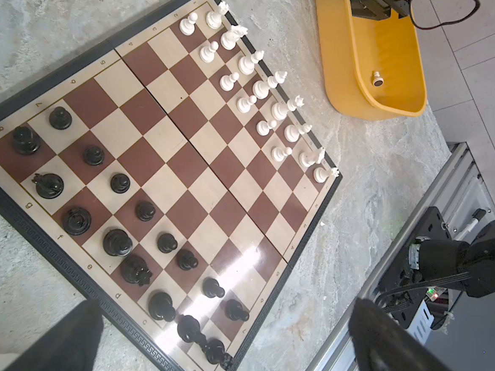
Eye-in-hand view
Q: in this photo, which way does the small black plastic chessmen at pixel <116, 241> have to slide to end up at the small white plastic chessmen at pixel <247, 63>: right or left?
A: Right
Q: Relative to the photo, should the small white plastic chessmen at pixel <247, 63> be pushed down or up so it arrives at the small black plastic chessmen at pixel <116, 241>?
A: Down
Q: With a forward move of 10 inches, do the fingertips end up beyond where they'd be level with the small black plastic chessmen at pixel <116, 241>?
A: Yes
